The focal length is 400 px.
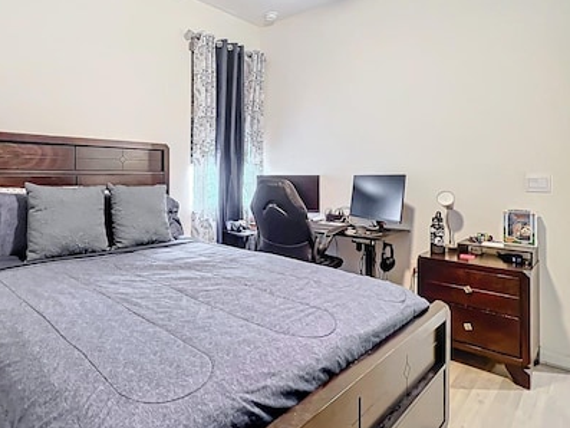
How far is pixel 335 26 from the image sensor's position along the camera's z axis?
142 inches

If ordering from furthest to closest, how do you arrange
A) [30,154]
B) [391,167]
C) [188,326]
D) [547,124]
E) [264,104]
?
[264,104], [391,167], [547,124], [30,154], [188,326]

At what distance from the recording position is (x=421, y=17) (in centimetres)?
316

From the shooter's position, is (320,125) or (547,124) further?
(320,125)

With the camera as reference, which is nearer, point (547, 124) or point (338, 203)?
point (547, 124)

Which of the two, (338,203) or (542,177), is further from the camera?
(338,203)

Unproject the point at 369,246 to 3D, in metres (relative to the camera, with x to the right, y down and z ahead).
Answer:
(0.60, 0.22, 3.18)

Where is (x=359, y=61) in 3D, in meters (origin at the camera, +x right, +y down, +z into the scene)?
(0.62, -1.34, 3.50)

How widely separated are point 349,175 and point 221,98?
54.1 inches

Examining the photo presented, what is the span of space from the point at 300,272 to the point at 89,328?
3.36 feet

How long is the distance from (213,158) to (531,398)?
2725 millimetres

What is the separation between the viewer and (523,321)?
254cm

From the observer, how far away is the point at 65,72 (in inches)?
99.6

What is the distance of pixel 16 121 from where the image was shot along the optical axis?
7.60ft

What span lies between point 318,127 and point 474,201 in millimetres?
1448

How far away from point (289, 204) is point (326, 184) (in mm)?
1022

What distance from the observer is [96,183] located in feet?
8.93

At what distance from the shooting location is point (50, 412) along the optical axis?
0.83 m

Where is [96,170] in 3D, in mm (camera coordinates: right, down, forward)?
(-1377, -321, 2728)

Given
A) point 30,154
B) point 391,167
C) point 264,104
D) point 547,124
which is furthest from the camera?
point 264,104

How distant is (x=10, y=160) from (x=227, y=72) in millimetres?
2136

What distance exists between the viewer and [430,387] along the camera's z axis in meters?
1.71

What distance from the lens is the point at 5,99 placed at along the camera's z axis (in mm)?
2244
